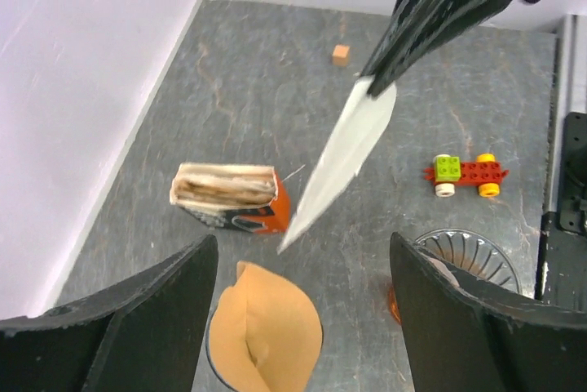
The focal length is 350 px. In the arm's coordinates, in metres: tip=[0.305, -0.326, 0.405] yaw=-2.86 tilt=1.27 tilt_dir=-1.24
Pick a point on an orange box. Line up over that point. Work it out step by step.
Orange box: at (261, 218)
Where the gripper would land: (350, 311)
Offset right in the picture ≈ -0.110 m
Offset up in the picture ≈ 0.116 m
Picture right, in the arm's axes = (cos(yaw), sin(yaw)) = (cos(-2.86), sin(-2.86)) = (-0.961, -0.278)
Picture up, in the arm's axes = (-sin(yaw), cos(yaw)) = (0.278, -0.961)
Move = offset right · picture right + offset up · picture up = -0.110 · (-0.961, -0.278) + 0.116 · (0.278, -0.961) = (0.138, -0.081) m
Target = tip + move = (0.305, -0.326) + (0.138, -0.081) = (0.443, -0.407) m
Length of the move = √(0.138² + (-0.081)²) = 0.160 m
Lined up to begin with (within 0.02 m)? 0.160 ≥ 0.02, so no
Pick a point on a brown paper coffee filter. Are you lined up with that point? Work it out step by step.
Brown paper coffee filter: at (266, 328)
Where the gripper would land: (350, 311)
Offset right in the picture ≈ -0.074 m
Offset up in the picture ≈ -0.028 m
Picture right, in the arm's axes = (cos(yaw), sin(yaw)) = (cos(-2.86), sin(-2.86)) = (-0.961, -0.278)
Picture up, in the arm's axes = (-sin(yaw), cos(yaw)) = (0.278, -0.961)
Move = offset right · picture right + offset up · picture up = -0.074 · (-0.961, -0.278) + (-0.028) · (0.278, -0.961) = (0.063, 0.047) m
Target = tip + move = (0.305, -0.326) + (0.063, 0.047) = (0.368, -0.279) m
Length of the move = √(0.063² + 0.047²) = 0.079 m
Lined up (within 0.02 m)? 0.079 ≥ 0.02, so no
